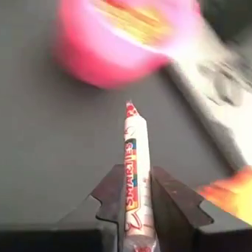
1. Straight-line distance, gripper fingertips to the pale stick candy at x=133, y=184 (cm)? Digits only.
1.1
